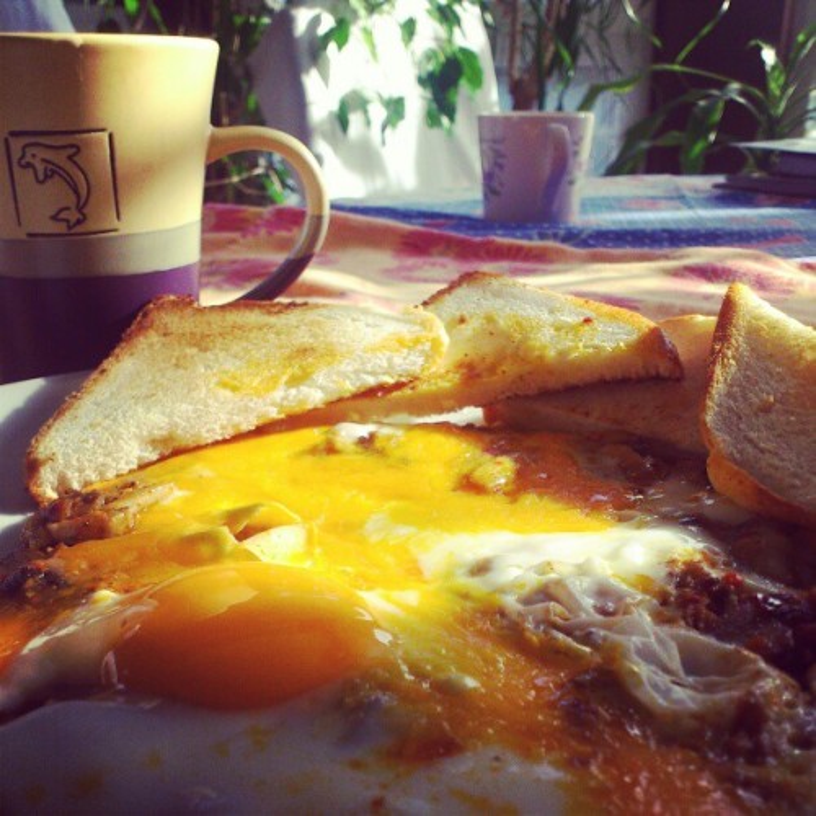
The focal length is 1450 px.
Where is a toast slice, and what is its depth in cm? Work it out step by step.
Location: (222, 379)
Opposite edges: (33, 441), (434, 317)
Size in the image = √((434 − 33)² + (441 − 317)²) = 420 px
Actual size ≈ 12.2 cm
Depth = focal length × actual size ÷ size in the image = 1450 × 12.2 ÷ 420 = 42.1 cm
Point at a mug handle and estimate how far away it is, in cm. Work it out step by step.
Location: (309, 188)
Opposite edges: (258, 126), (299, 276)
Size in the image = √((299 − 258)² + (276 − 126)²) = 156 px
Actual size ≈ 5.2 cm
Depth = focal length × actual size ÷ size in the image = 1450 × 5.2 ÷ 156 = 48.3 cm
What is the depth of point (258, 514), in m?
0.358
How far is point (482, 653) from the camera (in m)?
0.321
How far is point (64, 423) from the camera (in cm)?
40.5
